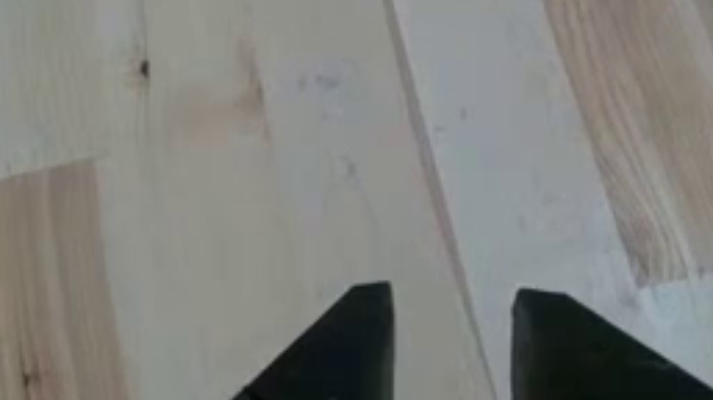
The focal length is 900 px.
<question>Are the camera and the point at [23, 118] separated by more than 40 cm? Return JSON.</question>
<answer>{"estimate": false}</answer>
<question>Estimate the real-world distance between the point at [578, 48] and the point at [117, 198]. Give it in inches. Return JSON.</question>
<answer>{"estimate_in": 5.5}</answer>
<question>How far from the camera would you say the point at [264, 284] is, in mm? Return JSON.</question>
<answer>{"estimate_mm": 248}</answer>
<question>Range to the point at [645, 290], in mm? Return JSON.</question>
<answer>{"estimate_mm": 240}</answer>
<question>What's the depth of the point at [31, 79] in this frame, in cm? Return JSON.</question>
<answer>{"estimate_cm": 27.3}</answer>
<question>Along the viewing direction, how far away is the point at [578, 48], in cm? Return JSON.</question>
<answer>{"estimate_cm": 26.4}</answer>
